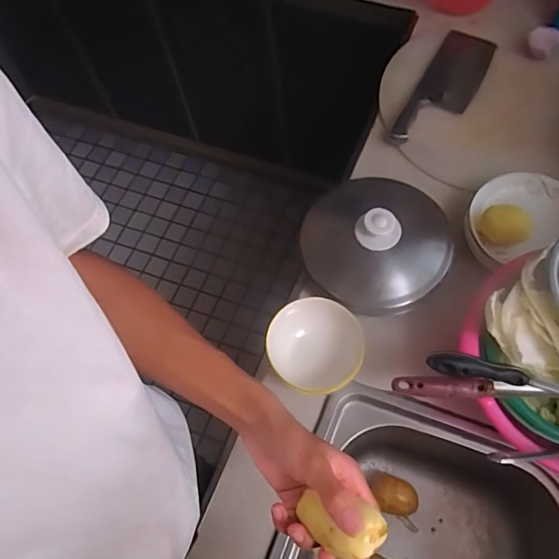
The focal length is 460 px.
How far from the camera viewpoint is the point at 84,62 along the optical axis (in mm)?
1636

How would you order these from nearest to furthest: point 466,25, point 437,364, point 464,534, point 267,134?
point 437,364 → point 464,534 → point 466,25 → point 267,134

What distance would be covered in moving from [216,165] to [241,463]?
4.513 ft

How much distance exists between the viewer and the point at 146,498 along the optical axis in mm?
424

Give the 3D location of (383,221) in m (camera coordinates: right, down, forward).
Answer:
(0.150, -0.078, 0.662)

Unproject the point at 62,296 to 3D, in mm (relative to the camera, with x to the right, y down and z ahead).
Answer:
(-144, 14, 321)

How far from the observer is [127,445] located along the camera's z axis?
40.1cm

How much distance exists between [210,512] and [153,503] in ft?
0.67

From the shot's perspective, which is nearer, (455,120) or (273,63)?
(455,120)

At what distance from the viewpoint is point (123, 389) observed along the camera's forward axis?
389 millimetres

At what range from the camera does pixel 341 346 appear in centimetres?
62.7

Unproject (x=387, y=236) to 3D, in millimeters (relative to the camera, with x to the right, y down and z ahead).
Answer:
(156, -57, 663)

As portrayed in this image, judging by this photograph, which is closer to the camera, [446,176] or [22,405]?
[22,405]

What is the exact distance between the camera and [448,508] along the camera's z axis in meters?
0.72

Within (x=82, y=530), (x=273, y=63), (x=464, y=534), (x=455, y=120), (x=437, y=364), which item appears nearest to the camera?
(x=82, y=530)

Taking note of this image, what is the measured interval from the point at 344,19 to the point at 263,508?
3.401ft

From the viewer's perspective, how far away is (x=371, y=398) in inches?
25.21

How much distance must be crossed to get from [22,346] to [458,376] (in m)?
0.44

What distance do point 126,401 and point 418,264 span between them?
0.49 m

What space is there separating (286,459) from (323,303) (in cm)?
28.8

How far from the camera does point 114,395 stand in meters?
0.38

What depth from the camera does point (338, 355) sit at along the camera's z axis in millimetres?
627
